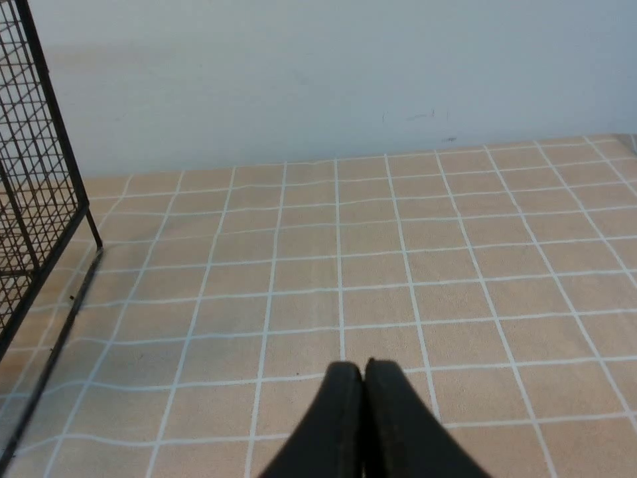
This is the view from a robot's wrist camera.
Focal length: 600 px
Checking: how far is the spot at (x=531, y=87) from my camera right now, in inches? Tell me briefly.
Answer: Looking through the camera, the spot at (x=531, y=87) is about 23.1 in away.
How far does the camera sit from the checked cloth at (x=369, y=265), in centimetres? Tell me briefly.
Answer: The checked cloth at (x=369, y=265) lies at roughly 43.9 cm from the camera.
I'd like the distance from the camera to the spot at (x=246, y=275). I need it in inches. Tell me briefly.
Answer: The spot at (x=246, y=275) is at a depth of 17.5 in.
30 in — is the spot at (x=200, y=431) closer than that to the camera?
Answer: Yes.
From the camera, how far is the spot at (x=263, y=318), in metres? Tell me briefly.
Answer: In camera coordinates, the spot at (x=263, y=318) has a depth of 0.401 m.
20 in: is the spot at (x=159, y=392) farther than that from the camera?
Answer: No.
